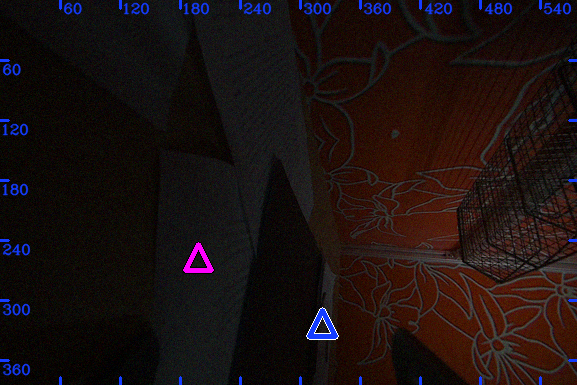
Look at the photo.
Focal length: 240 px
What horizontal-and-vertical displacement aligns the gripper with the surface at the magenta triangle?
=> left by 0.037 m, then up by 0.009 m
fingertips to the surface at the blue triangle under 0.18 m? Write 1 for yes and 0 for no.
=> 0
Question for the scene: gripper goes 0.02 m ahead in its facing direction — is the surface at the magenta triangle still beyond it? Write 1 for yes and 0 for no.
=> 1
